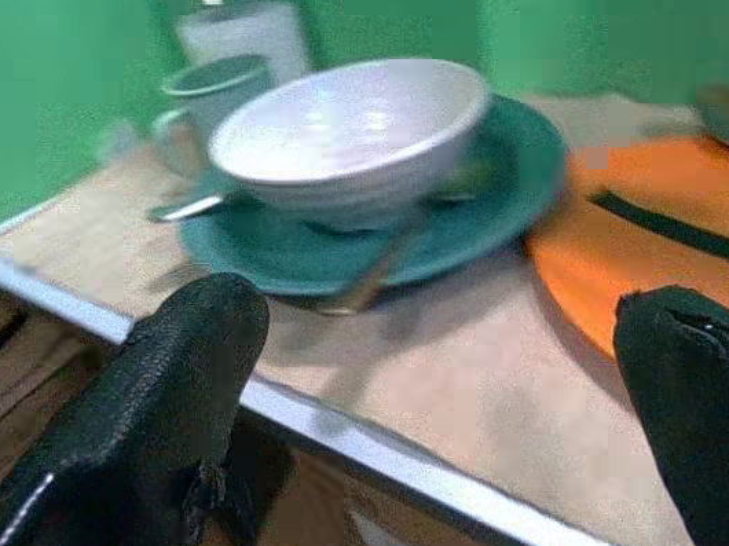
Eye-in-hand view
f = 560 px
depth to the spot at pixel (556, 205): 0.292 meters.
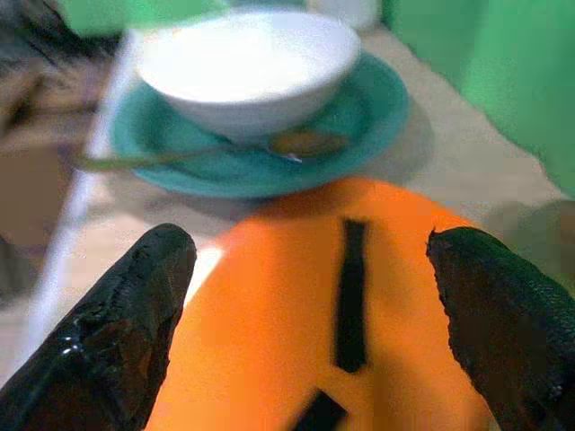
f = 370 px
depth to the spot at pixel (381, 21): 0.402 meters.
